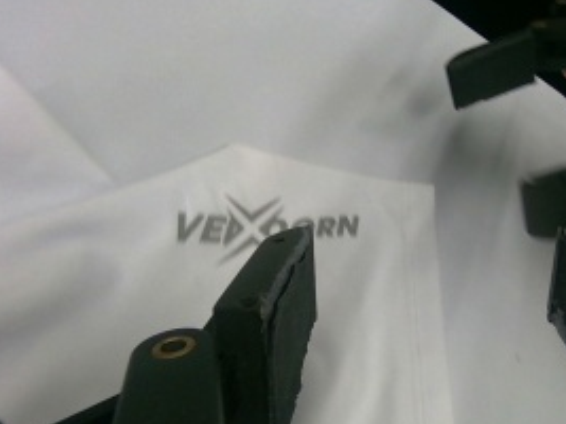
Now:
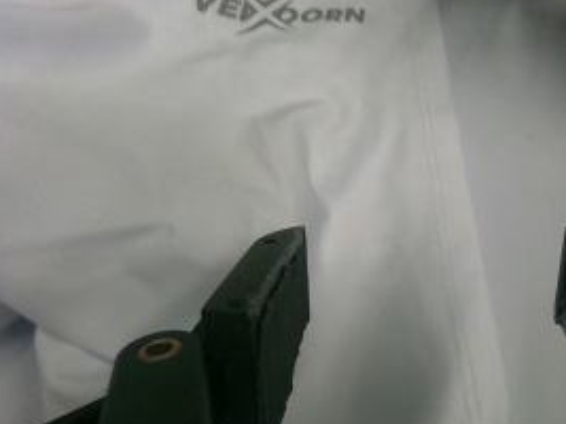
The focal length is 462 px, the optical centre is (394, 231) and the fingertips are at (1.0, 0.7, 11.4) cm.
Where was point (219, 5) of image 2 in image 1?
[202, 229]
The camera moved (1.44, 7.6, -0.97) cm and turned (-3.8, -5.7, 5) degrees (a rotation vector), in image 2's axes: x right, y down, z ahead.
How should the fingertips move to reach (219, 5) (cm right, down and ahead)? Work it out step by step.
In image 1: (202, 229)
Lens distortion: small
With the camera's turn undone = (202, 229) rotated by (3.8, 5.7, -5) degrees = (253, 213)
Shift in y = 213 − 5 = 208 px
Pixels from centre = 213 − 231 = -18 px
Depth = (focal length × move down − pixels from centre × move ahead) / shift = (462 × 7.6 − (-18) × (-0.97)) / 208 = (3511.2 − 17.46) / 208 = 3493.74 / 208 = 16.8 cm
Right of the camera = (x − centre x) × depth / focal length = (219 − 394) × 16.8 / 462 = -6.4 cm
Down from the camera = (y − centre y) × depth / focal length = (5 − 231) × 16.8 / 462 = -8.2 cm
From the fingertips = (right, down, depth) − fingertips = (-6.4, -8.2, 16.8) − (1.0, 0.7, 11.4) = (-7.4, -8.9, 5.4) cm
Between the fingers? no
